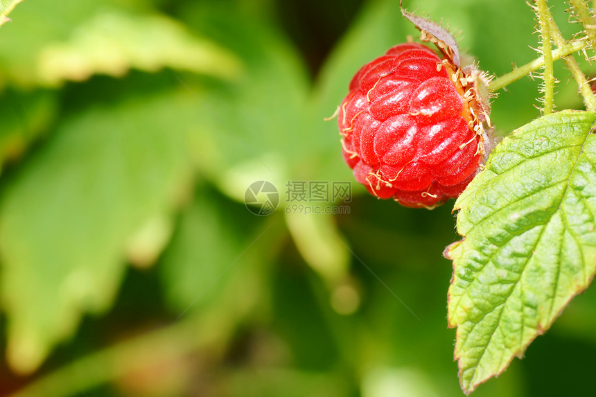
the red raspberry breadth:
17 millimetres
the red raspberry camera depth:
77 millimetres
